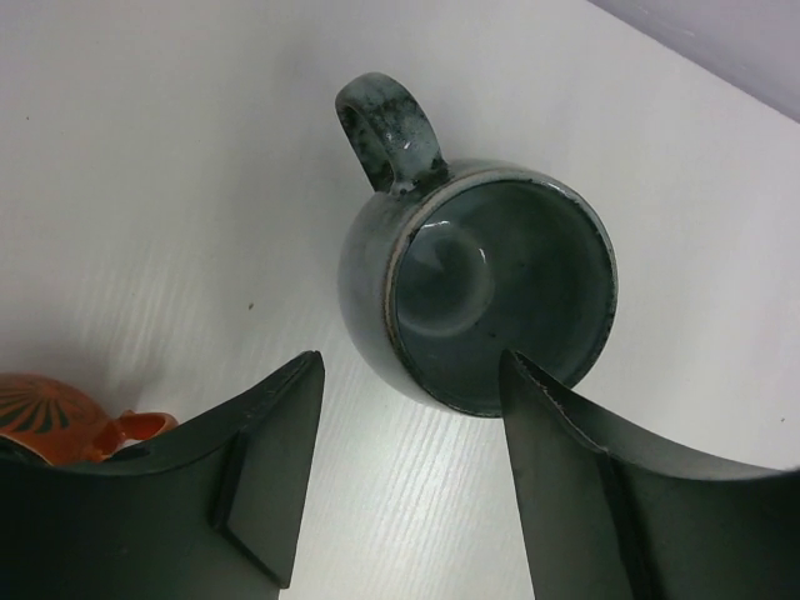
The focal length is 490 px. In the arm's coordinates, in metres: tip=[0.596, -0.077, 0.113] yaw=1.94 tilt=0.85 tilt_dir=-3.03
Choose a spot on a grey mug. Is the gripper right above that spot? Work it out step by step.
Grey mug: at (473, 259)
Where the gripper would land: (409, 363)
Error right in the image ≈ 0.050 m
Error up in the image ≈ 0.033 m
Image right, in the arm's axes = (cos(yaw), sin(yaw)) = (cos(1.94), sin(1.94)) = (-0.361, 0.933)
Image up, in the arm's axes = (-sin(yaw), cos(yaw)) = (-0.933, -0.361)
Move = error right × image right + error up × image up = 0.050 × (-0.361, 0.933) + 0.033 × (-0.933, -0.361) = (-0.049, 0.035) m
Target = tip + move = (0.596, -0.077) + (-0.049, 0.035) = (0.547, -0.042) m
Distance to move = √((-0.049)² + 0.035²) = 0.060 m
Lined up (within 0.02 m)? 0.060 ≥ 0.02, so no
